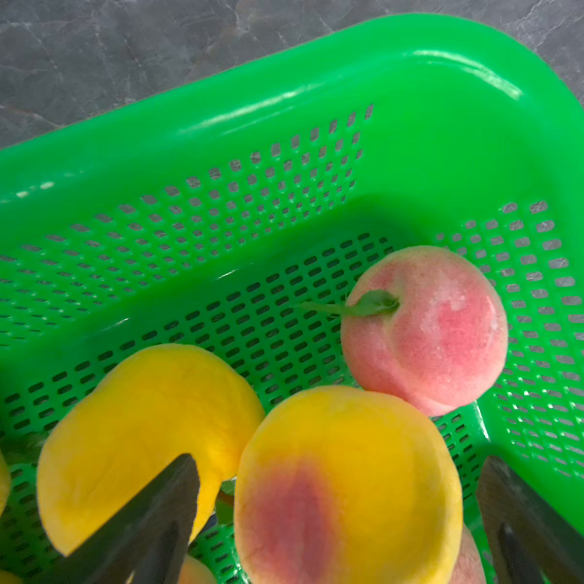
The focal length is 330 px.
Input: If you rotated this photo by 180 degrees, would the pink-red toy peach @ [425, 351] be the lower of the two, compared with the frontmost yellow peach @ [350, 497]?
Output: yes
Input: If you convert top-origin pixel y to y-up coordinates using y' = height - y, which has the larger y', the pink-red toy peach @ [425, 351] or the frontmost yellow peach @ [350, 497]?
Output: the pink-red toy peach
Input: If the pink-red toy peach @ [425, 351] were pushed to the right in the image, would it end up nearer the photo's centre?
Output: no
